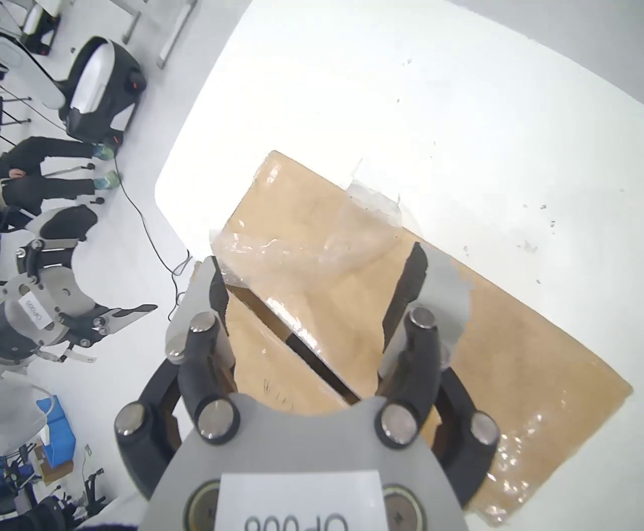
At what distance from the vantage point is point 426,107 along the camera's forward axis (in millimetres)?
302

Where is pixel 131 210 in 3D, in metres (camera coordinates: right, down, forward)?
(-1.264, -0.336, 1.663)

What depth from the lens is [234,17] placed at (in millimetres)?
1229

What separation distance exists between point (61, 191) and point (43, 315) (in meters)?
2.004

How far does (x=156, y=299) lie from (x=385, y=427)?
6.041 feet

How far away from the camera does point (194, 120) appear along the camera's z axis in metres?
0.511

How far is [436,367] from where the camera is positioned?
7.0 centimetres

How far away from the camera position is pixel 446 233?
0.297m

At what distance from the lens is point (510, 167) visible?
26.2 cm

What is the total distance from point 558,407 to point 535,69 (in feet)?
1.128

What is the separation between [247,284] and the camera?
0.705 ft

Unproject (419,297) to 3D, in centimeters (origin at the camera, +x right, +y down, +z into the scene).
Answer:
(3.9, 1.4, 8.7)

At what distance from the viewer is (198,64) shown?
135.1 cm

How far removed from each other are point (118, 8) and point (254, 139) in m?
2.730

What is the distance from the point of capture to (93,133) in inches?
59.86

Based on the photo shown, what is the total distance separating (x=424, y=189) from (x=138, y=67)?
7.001 ft

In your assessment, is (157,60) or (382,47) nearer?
(382,47)

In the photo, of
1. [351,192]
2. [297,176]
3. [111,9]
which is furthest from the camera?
[111,9]

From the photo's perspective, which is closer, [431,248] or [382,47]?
[431,248]

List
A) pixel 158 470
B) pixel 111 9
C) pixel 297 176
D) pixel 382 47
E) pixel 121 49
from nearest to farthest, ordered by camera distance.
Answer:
pixel 158 470 → pixel 297 176 → pixel 382 47 → pixel 121 49 → pixel 111 9

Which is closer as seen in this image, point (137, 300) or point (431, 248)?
point (431, 248)

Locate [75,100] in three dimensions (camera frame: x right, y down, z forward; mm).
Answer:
(-1521, -1018, 1428)

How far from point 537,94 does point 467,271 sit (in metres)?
0.266
